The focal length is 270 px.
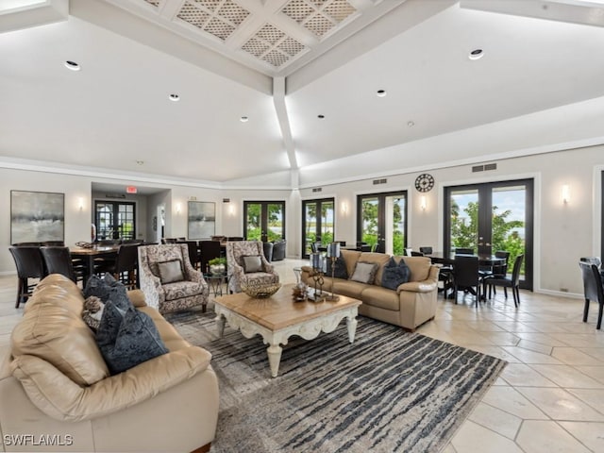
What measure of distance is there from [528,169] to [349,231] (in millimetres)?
4717

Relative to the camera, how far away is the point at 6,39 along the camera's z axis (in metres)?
3.53

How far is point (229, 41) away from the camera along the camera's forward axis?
153 inches

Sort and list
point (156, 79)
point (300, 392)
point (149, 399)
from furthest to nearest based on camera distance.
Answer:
point (156, 79), point (300, 392), point (149, 399)

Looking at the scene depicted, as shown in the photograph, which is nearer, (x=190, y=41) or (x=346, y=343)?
(x=346, y=343)

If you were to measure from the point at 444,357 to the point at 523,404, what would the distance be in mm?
735

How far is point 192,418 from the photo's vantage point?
1.48m

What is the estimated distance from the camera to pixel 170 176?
9.32 meters

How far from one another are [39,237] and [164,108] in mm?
5191

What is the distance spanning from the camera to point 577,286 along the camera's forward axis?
4.90 meters

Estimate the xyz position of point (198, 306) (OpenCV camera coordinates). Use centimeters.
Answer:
(-166, 128, 435)

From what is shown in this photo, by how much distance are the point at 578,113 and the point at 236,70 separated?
598 cm

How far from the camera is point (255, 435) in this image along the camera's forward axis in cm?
172

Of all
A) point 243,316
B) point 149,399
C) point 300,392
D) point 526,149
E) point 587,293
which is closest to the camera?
point 149,399

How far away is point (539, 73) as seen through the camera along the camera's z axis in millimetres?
4004

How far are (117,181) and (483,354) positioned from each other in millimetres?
9831

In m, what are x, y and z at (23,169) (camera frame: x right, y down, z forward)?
(-7.10, -1.45, 6.88)

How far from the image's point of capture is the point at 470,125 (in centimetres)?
559

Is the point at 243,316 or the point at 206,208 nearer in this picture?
the point at 243,316

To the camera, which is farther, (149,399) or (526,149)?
(526,149)

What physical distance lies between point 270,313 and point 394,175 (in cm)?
619

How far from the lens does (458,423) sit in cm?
184

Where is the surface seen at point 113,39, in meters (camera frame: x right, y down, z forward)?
(-2.52, -2.51, 3.62)
